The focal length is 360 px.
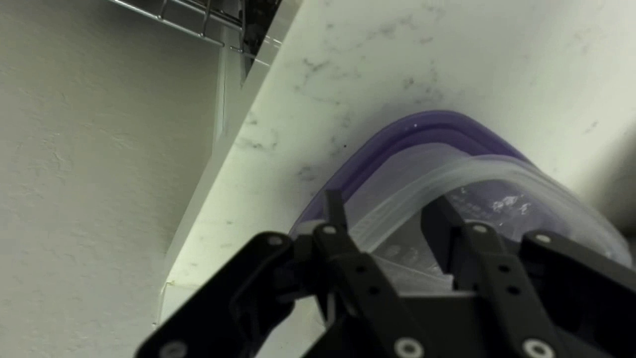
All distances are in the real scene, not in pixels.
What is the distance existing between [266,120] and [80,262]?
0.672 ft

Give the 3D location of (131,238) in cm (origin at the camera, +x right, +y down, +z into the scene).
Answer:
(-16.7, 5.2, 32.3)

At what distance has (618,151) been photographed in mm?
267

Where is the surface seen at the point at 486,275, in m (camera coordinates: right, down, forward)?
(0.043, 0.025, 0.094)

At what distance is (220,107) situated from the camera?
0.51 metres

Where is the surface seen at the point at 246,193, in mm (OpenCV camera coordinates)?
(-48, 9, 238)

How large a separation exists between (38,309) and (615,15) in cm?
39.6

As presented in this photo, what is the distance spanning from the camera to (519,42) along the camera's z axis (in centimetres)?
19.3

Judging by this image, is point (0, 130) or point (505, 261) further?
point (0, 130)

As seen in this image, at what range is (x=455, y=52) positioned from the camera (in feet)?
0.63

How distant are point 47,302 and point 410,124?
0.899 feet

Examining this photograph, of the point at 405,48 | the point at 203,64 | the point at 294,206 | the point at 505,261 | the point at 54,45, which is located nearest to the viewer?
the point at 505,261

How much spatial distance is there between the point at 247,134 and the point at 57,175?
0.759ft

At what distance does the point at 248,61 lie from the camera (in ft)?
1.35

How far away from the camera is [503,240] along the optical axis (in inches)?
4.98

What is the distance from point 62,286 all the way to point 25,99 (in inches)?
8.57

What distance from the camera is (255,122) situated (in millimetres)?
203

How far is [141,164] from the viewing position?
1.267 ft

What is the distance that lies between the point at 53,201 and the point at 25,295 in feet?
0.29

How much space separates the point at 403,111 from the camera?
212mm

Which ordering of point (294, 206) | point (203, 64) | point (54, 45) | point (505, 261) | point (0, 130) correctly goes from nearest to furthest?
1. point (505, 261)
2. point (294, 206)
3. point (0, 130)
4. point (54, 45)
5. point (203, 64)

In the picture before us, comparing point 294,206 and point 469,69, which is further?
point 294,206

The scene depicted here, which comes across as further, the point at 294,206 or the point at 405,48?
the point at 294,206
